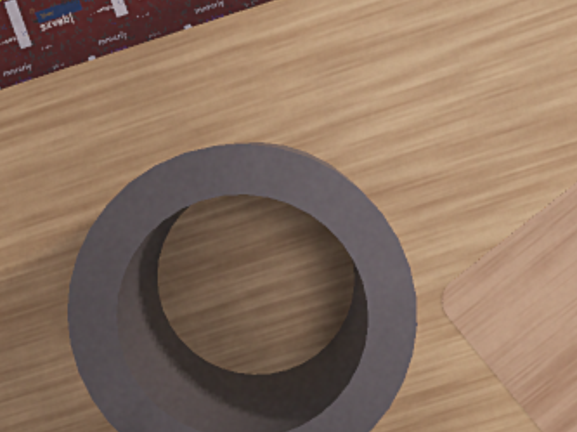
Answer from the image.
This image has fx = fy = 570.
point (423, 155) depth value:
21.2 centimetres
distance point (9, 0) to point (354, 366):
119.0 centimetres
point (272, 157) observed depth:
16.6 centimetres
